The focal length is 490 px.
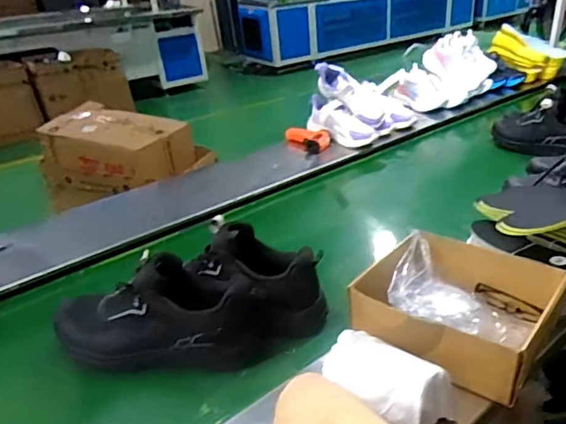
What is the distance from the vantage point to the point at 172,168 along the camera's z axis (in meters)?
2.08

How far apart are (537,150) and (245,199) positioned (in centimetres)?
83.8

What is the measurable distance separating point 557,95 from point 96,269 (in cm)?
129.8

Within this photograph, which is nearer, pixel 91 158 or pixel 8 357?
pixel 8 357

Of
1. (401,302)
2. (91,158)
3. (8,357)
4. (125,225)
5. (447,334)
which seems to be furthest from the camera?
(91,158)

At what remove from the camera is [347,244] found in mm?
1241

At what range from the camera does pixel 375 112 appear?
1485mm

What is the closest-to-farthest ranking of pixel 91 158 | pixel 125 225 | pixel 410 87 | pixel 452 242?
pixel 452 242 → pixel 125 225 → pixel 410 87 → pixel 91 158

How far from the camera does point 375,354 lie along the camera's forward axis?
0.62 meters

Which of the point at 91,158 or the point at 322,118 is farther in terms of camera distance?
the point at 91,158

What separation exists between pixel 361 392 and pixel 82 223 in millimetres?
1068

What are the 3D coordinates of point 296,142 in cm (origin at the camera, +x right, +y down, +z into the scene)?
(4.9, -19.8, 150.6)

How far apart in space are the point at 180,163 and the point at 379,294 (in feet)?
4.88

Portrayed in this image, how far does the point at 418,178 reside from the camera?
1.78 m

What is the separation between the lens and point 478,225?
0.85m

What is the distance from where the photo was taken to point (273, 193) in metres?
1.29

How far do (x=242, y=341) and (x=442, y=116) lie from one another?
1252 mm

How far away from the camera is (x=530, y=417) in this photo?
712 millimetres

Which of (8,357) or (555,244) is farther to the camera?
(8,357)

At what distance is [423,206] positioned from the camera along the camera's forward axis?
1.82 metres

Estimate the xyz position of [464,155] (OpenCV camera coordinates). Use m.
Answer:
(0.649, -0.198, 1.724)

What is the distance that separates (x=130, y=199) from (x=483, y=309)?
3.487 ft

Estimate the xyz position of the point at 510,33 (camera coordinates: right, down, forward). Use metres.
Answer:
(0.893, -0.691, 1.919)
